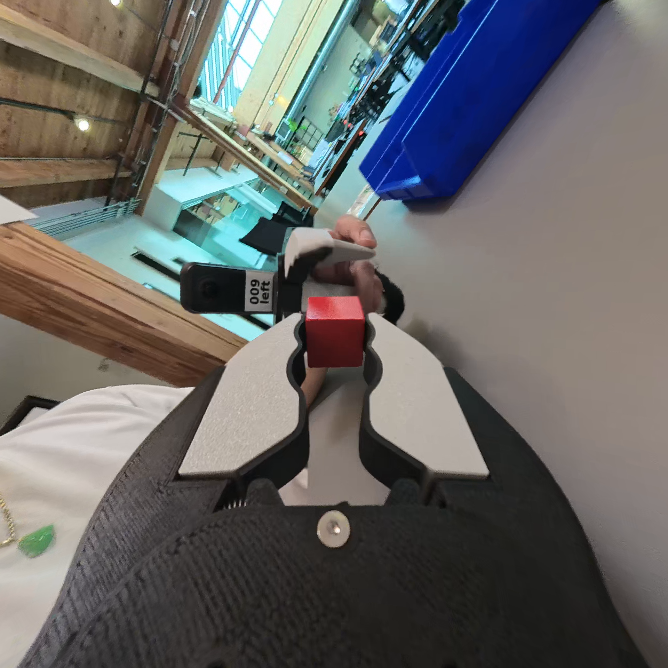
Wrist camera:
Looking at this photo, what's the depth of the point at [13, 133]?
Approximately 2813 mm.

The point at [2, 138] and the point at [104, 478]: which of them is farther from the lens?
The point at [2, 138].

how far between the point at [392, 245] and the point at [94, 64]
Approximately 4382 mm.

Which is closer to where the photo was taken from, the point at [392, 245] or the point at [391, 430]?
The point at [391, 430].

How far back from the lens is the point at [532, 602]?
Approximately 42 mm.

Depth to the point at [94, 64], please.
Approximately 2879 mm.

